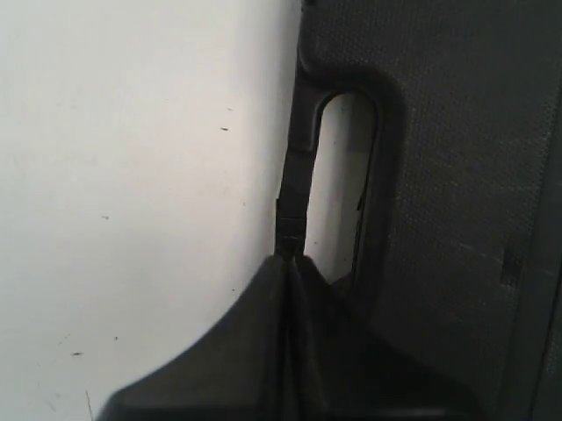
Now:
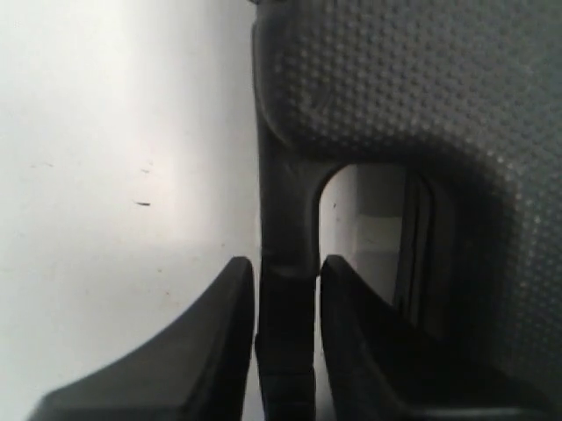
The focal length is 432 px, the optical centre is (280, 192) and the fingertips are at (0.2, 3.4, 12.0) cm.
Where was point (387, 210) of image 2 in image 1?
[363, 147]
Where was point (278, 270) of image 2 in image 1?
[293, 144]
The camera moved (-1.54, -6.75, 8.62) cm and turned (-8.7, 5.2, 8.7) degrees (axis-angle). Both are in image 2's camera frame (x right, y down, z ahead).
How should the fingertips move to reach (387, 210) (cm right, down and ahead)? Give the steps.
Match in image 1: (363, 147)
Lens distortion: small
With the camera's turn undone = (363, 147) rotated by (8.7, -5.2, -8.7) degrees = (312, 71)
Shift in y = 71 - 210 = -139 px
Pixels from centre = 71 - 192 = -121 px
Depth = (focal length * move down - pixels from centre * move ahead) / shift = (432 * (-6.75) - (-121) * 8.62) / (-139) = (-2916 - (-1043.02)) / (-139) = -1872.98 / (-139) = 13.5 cm
Right of the camera = (x - centre x) * depth / focal length = (387 - 280) * 13.5 / 432 = 3.3 cm
Down from the camera = (y - centre y) * depth / focal length = (210 - 192) * 13.5 / 432 = 0.6 cm
Offset = (right, down, depth) - fingertips = (3.3, 0.6, 13.5) - (0.2, 3.4, 12.0) = (3.1, -2.8, 1.5) cm
Between the fingers? no
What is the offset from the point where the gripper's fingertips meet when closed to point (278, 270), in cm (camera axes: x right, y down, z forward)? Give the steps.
Match in image 1: (293, 144)
Lens distortion: small
With the camera's turn undone = (293, 144) rotated by (8.7, -5.2, -8.7) degrees = (241, 78)
Shift in y = 78 - 270 = -192 px
Pixels from centre = 78 - 192 = -114 px
Depth = (focal length * move down - pixels from centre * move ahead) / shift = (432 * (-6.75) - (-114) * 8.62) / (-192) = (-2916 - (-982.68)) / (-192) = -1933.32 / (-192) = 10.1 cm
Right of the camera = (x - centre x) * depth / focal length = (278 - 280) * 10.1 / 432 = 0.0 cm
Down from the camera = (y - centre y) * depth / focal length = (270 - 192) * 10.1 / 432 = 1.8 cm
Offset = (right, down, depth) - fingertips = (0.0, 1.8, 10.1) - (0.2, 3.4, 12.0) = (-0.2, -1.6, -1.9) cm
Between the fingers? no
